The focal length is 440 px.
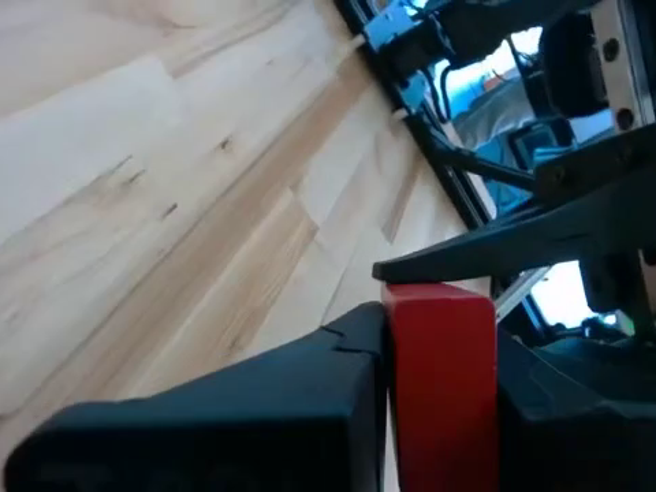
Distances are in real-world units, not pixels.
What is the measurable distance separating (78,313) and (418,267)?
0.180 metres

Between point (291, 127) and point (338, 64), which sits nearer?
point (291, 127)

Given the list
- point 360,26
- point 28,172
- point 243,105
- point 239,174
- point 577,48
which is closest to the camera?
point 577,48

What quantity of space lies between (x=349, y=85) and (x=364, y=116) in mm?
39

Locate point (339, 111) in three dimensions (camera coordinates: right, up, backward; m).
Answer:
(0.013, 0.146, -0.482)

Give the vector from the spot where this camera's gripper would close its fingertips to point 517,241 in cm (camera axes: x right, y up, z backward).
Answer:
(2.7, 2.1, -0.2)

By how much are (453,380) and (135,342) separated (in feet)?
0.693

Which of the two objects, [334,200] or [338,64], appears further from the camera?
[338,64]

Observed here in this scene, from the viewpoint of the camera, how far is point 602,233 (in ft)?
0.334

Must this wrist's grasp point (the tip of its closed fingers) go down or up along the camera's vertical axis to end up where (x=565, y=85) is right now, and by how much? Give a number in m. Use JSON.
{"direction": "up", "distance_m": 0.077}

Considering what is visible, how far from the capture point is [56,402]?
20.5 centimetres

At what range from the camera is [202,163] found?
0.313m

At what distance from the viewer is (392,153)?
55.7cm

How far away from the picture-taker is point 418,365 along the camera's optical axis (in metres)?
0.068

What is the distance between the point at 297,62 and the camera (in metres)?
0.446

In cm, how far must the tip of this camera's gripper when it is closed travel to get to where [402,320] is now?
4.1

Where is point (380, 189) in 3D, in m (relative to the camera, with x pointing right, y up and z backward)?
(0.061, 0.064, -0.502)

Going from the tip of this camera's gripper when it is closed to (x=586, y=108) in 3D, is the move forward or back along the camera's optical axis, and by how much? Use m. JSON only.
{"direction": "forward", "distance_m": 0.040}

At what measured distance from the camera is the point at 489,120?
235.6cm

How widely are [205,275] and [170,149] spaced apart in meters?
0.084

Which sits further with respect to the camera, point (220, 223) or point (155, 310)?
point (220, 223)

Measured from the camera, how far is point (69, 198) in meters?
0.237

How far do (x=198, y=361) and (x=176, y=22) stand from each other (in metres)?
0.243

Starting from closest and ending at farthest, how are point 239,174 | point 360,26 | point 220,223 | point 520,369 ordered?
point 520,369 < point 220,223 < point 239,174 < point 360,26

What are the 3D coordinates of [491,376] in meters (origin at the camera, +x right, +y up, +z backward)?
(0.025, -0.020, -0.065)

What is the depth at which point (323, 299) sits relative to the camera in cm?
36.6

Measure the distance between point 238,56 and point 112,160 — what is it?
16.6 centimetres
